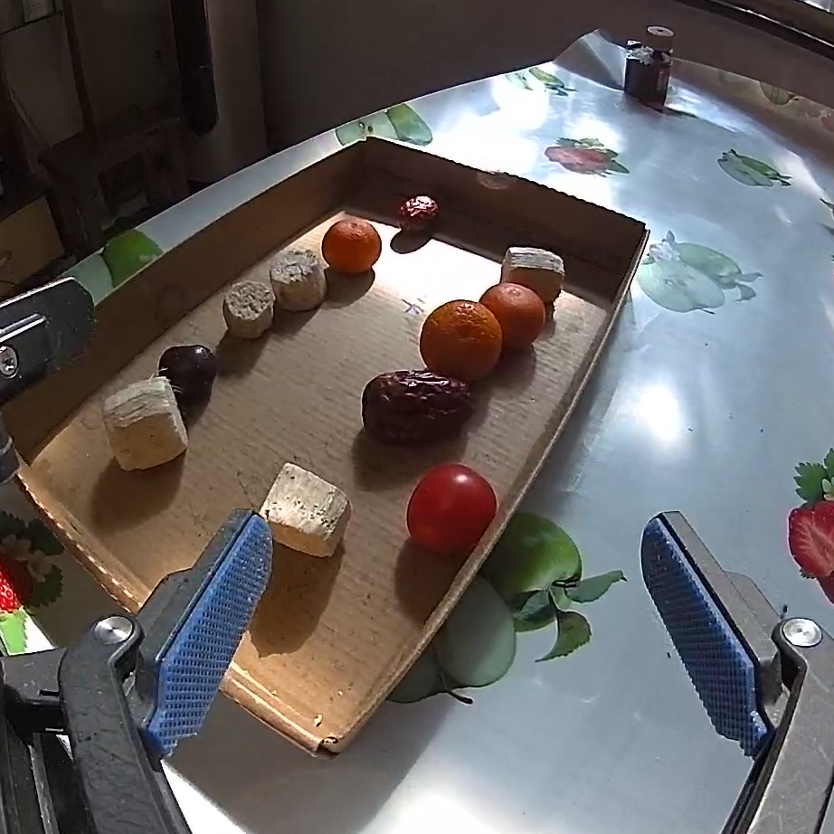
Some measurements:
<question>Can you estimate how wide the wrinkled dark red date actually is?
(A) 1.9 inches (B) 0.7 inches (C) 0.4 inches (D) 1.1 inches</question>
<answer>D</answer>
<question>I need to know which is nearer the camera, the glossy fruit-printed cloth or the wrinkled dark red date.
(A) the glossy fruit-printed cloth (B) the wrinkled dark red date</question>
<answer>B</answer>
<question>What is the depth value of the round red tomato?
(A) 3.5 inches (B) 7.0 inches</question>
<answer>B</answer>
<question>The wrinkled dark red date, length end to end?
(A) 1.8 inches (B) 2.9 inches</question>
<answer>A</answer>
